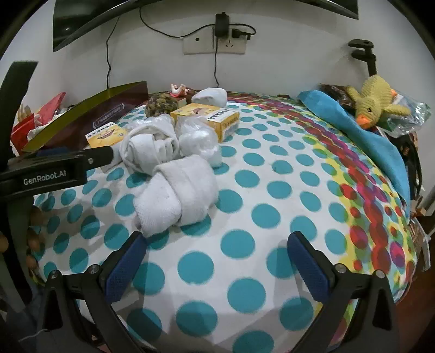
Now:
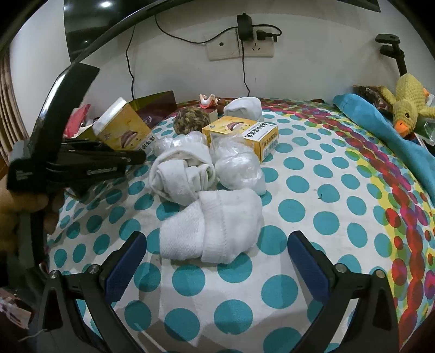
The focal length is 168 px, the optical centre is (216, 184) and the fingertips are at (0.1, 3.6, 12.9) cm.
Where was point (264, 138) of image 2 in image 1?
[225, 121]
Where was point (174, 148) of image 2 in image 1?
[144, 124]
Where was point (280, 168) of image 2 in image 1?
[238, 146]
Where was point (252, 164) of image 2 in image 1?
[210, 138]
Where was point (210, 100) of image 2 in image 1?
[180, 90]
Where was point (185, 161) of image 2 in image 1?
[153, 135]
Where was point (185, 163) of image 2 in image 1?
[153, 137]
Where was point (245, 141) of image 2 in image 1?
[207, 122]
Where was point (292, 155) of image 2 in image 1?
[251, 137]
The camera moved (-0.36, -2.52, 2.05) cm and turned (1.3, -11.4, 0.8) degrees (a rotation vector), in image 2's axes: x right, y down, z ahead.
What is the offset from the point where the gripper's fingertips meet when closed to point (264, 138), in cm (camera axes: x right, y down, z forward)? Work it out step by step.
In image 1: (225, 121)
Lens distortion: too large to triangulate
Depth: about 17.5 cm
Right of the camera: about 5.3 cm
Down from the camera: about -5.0 cm
From the fingertips = (right, down, depth) - fingertips = (5.3, -5.0, 17.5) - (0.1, 3.6, 12.9) = (5.2, -8.6, 4.6) cm
If I closed now, would that point be between the fingertips? no
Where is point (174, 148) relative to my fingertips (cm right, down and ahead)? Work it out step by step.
In image 1: (144, 124)
Lens distortion: too large to triangulate
Depth: about 14.3 cm
Right of the camera: about -3.7 cm
Down from the camera: about -3.2 cm
From the fingertips = (right, down, depth) - fingertips = (-3.7, -3.2, 14.3) - (0.1, 3.6, 12.9) = (-3.8, -6.8, 1.4) cm
If I closed now, would that point be between the fingertips? no
